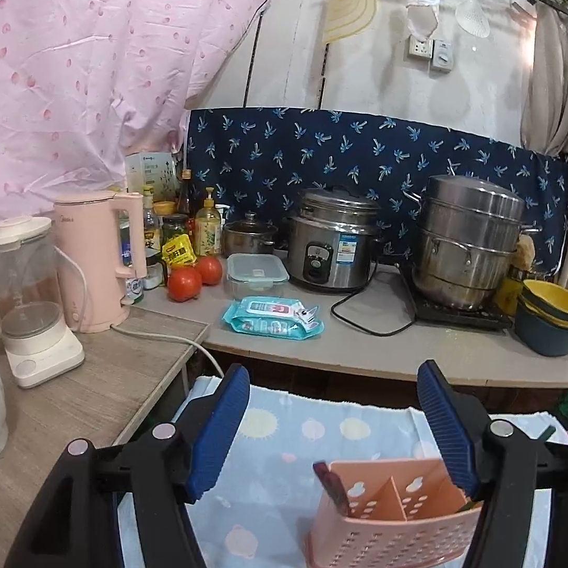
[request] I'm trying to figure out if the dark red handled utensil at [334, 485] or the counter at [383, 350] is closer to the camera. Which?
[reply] The dark red handled utensil
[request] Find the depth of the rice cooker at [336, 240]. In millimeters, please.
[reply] 816 millimeters
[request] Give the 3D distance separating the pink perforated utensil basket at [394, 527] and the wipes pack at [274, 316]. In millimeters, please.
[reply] 491 millimeters
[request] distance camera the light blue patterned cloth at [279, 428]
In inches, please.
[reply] 17 inches
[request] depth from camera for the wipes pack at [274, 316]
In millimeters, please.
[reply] 632 millimeters
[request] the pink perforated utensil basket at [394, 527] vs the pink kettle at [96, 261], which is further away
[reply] The pink kettle
